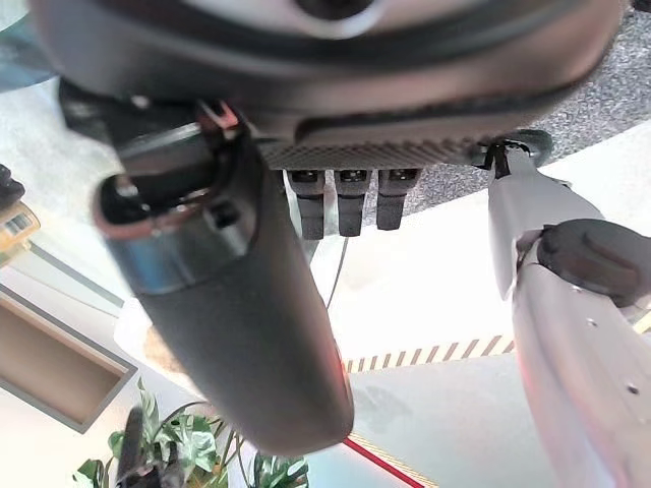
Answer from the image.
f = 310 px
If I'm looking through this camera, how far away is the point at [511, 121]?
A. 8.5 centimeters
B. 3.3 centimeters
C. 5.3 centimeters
C.
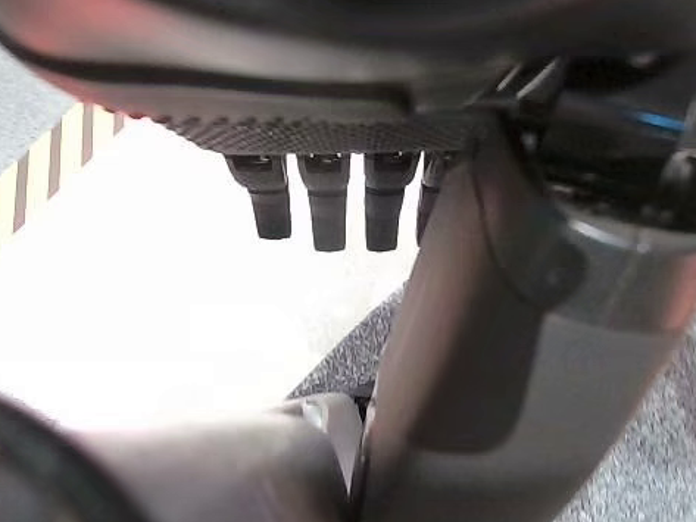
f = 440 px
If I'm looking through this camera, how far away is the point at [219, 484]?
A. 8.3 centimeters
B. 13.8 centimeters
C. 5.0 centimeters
A.
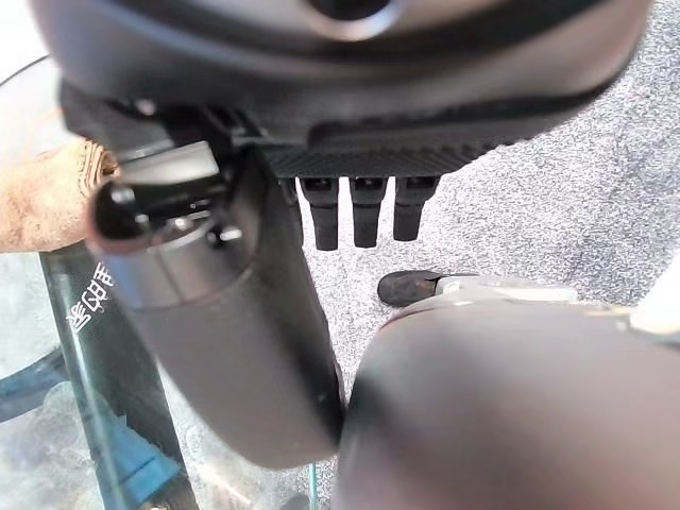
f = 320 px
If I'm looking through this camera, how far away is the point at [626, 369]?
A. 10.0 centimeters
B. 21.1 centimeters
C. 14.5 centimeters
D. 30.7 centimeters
A.
